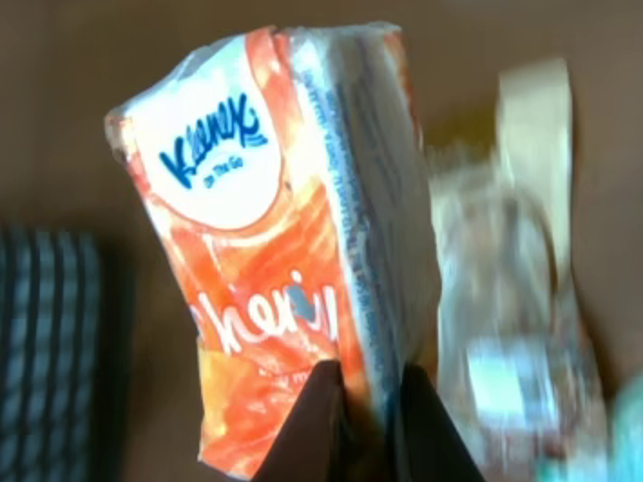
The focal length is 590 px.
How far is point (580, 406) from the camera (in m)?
0.337
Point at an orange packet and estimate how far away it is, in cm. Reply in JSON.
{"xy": [265, 144], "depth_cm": 8.5}
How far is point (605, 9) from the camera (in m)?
0.368
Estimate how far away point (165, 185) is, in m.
0.096
